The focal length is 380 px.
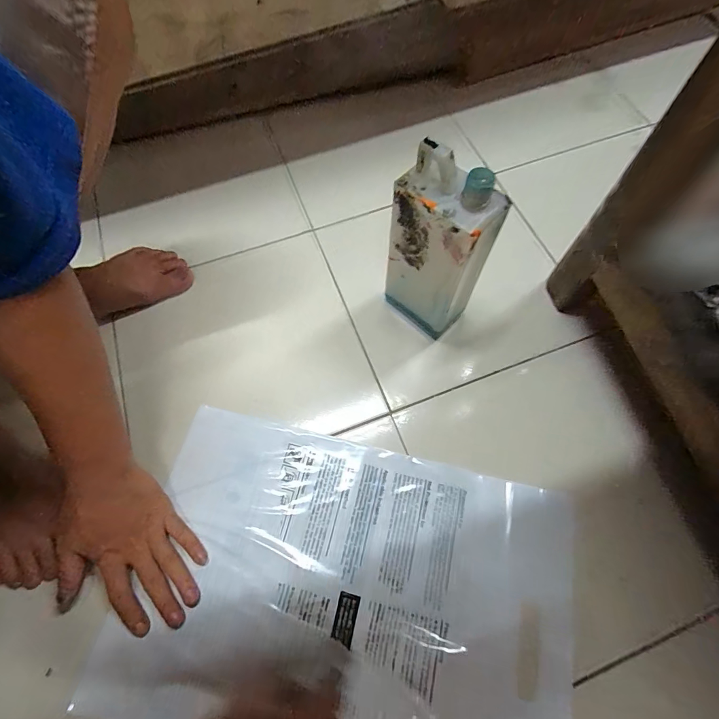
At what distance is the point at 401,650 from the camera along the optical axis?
1.197 ft

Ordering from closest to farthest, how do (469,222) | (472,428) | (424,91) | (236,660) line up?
(469,222) → (236,660) → (472,428) → (424,91)

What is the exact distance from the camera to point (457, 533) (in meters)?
0.410

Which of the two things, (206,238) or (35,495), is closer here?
(35,495)

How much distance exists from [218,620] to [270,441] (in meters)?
0.180

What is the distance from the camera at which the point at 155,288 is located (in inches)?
20.62

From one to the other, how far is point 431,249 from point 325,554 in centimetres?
33.6

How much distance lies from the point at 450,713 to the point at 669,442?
372mm

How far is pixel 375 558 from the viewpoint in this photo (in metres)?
0.399

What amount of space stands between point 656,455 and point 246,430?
1.603ft

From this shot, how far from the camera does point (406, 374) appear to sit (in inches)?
19.34

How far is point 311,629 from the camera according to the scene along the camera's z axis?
14.65 inches

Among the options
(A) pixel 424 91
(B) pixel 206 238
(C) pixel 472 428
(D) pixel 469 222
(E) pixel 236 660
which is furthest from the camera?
(A) pixel 424 91

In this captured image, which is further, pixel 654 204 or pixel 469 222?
pixel 654 204

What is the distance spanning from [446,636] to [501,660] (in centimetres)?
5.7

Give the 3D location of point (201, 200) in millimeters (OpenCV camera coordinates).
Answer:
(-249, -250, 602)

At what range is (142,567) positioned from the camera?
37.9 centimetres

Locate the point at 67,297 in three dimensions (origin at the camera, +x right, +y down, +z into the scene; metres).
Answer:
(-0.210, -0.045, 0.275)

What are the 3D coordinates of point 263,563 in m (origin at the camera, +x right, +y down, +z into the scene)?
(-0.100, 0.213, 0.399)

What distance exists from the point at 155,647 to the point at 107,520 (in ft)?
0.432

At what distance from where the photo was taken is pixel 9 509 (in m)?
0.383

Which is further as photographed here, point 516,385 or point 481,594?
point 516,385

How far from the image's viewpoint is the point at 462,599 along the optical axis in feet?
1.267
